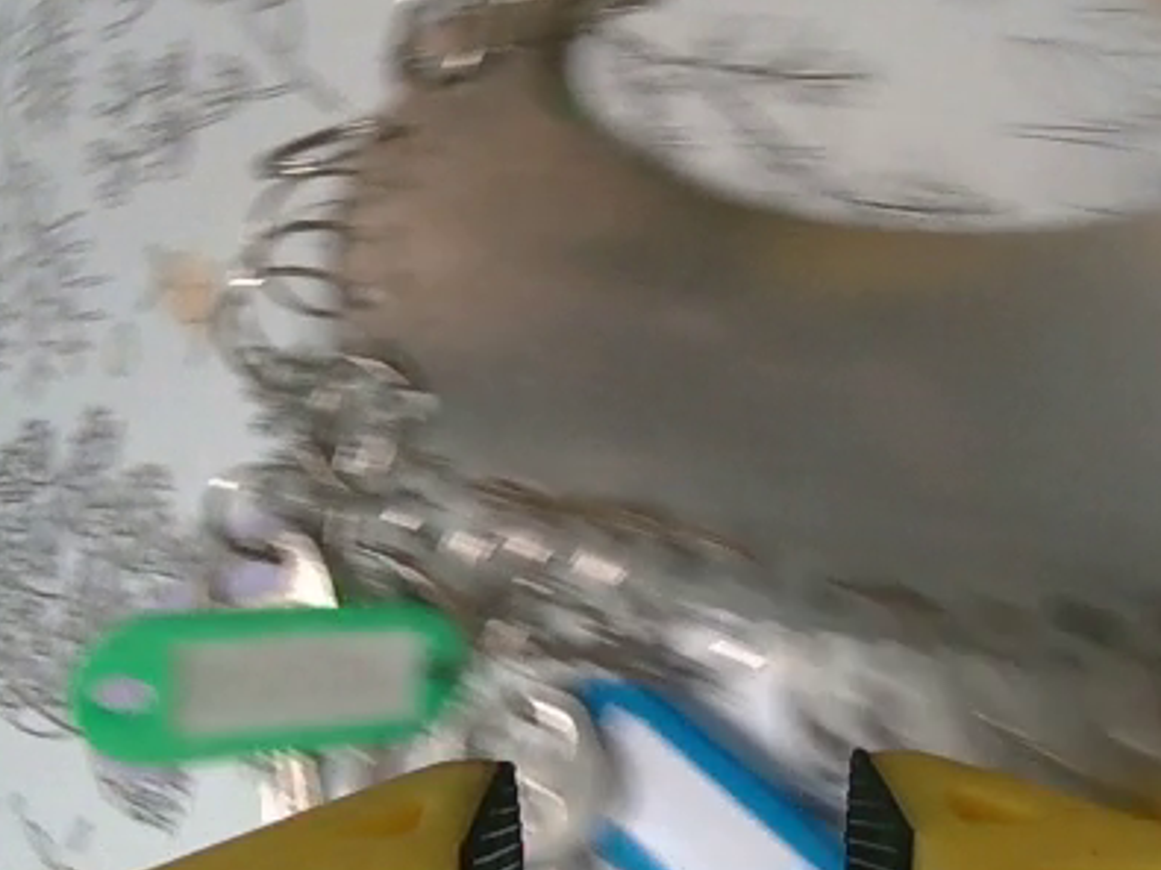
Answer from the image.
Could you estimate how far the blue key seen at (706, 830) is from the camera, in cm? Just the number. 14.0
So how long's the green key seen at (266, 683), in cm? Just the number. 4.9
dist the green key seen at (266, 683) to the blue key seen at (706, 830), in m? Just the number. 0.058
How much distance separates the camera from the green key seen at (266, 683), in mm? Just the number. 144
